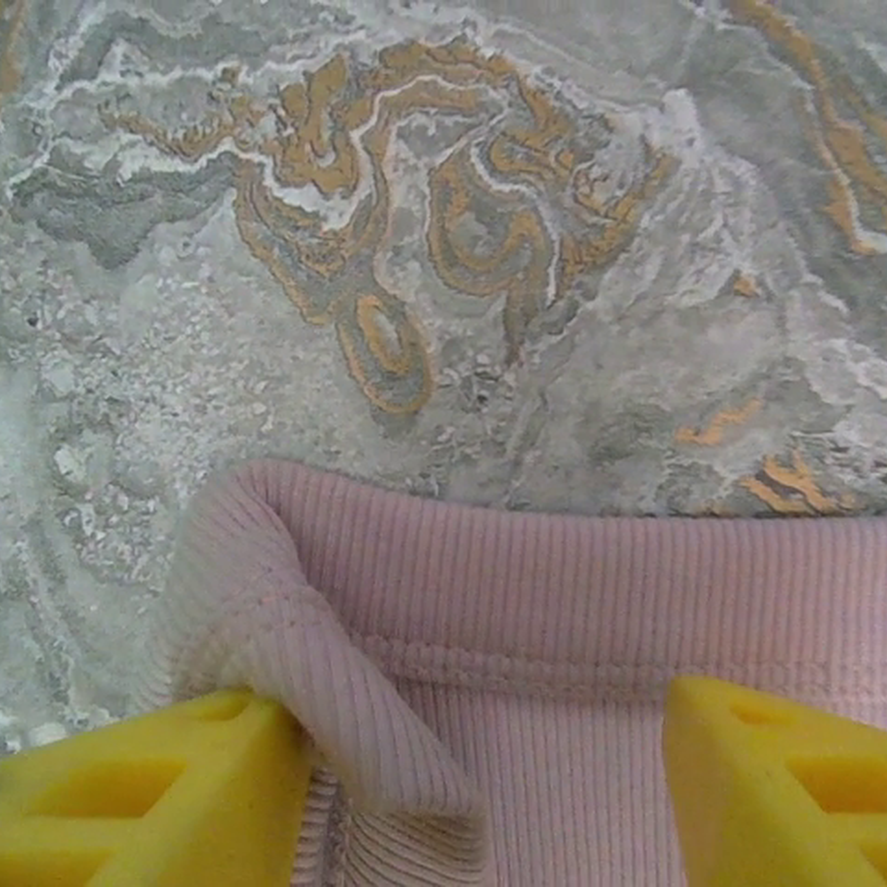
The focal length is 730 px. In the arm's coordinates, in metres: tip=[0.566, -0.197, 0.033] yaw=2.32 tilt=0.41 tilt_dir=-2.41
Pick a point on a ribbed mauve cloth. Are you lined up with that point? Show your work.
Ribbed mauve cloth: at (473, 660)
Going straight down, the gripper lands at: (486, 703)
Error right in the image: about -0.002 m
Error up in the image: about 0.006 m
Image right, in the arm's axes = (cos(yaw), sin(yaw)) = (cos(2.32), sin(2.32)) = (-0.681, 0.732)
Image up, in the arm's axes = (-sin(yaw), cos(yaw)) = (-0.732, -0.681)
Move = error right * image right + error up * image up = -0.002 * (-0.681, 0.732) + 0.006 * (-0.732, -0.681) = (-0.003, -0.006) m
Goal = tip + move = (0.566, -0.197) + (-0.003, -0.006) = (0.563, -0.203) m
Distance to move = sqrt((-0.003)^2 + (-0.006)^2) = 0.007 m
Lined up (within 0.02 m)? 0.007 < 0.02, so yes
